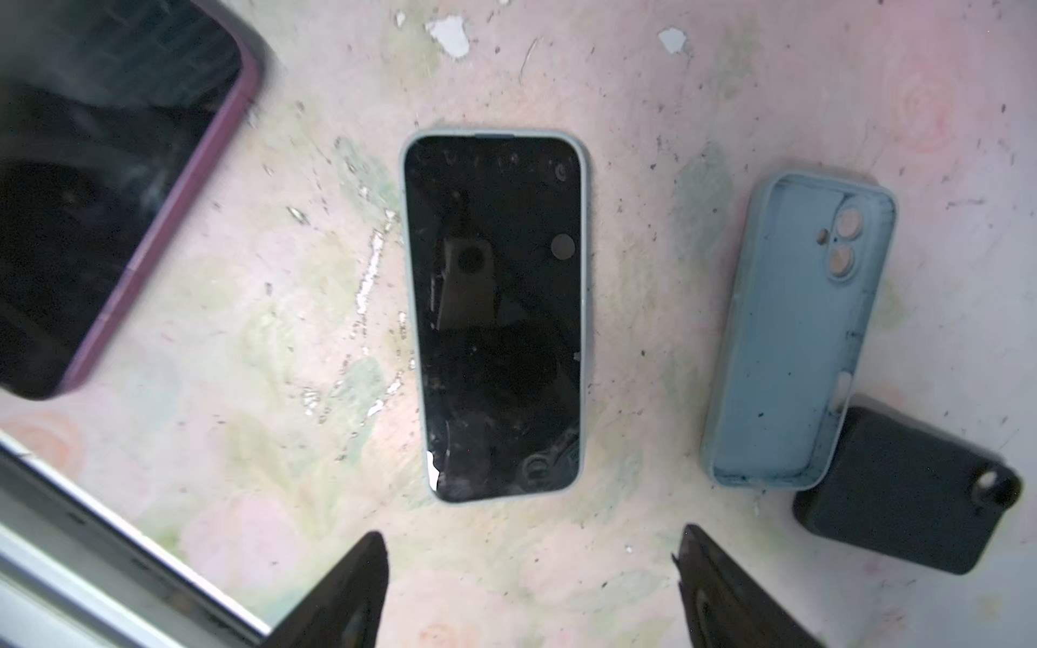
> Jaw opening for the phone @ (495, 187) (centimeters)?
7.6 cm
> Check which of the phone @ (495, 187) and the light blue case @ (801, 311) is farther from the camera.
the light blue case
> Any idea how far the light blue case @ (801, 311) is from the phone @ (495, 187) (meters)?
0.168 m
